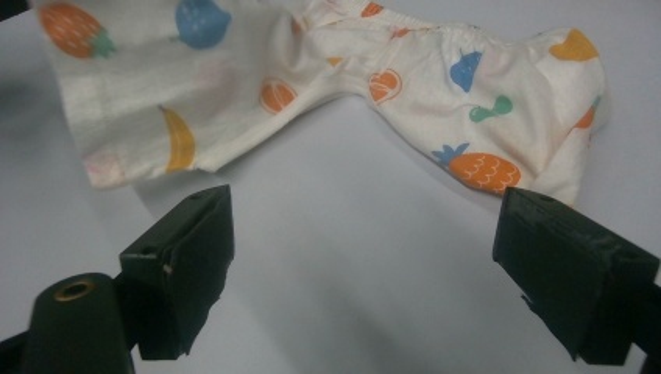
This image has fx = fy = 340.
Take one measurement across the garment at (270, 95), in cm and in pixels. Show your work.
True size ≈ 30.5 cm
Edges: (59, 86), (604, 110)
Size in pixels = √((604 − 59)² + (110 − 86)²) = 546 px
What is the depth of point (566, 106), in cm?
17.6
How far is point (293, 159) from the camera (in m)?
0.216
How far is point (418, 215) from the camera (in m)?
0.182
